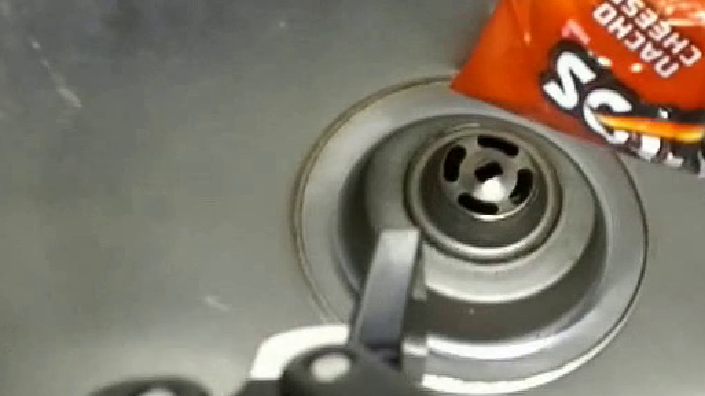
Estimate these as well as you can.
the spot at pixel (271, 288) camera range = 34.9 cm
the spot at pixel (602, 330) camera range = 33.5 cm
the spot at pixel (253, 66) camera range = 30.9 cm
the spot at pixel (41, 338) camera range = 36.9 cm
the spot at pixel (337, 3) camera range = 29.4 cm
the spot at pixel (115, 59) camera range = 31.6 cm
